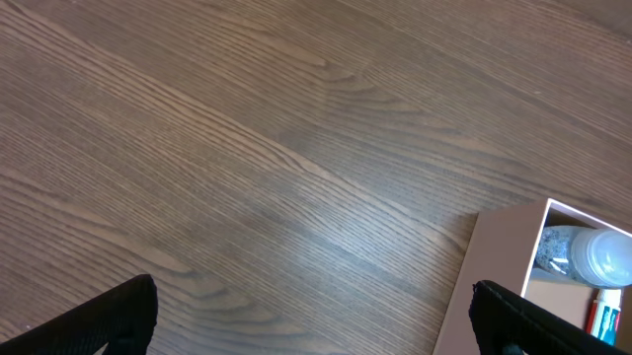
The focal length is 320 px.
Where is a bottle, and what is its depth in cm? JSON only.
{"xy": [585, 254], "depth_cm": 24.0}
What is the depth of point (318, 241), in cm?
34.5
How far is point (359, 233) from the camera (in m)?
0.351
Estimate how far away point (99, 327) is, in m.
0.071
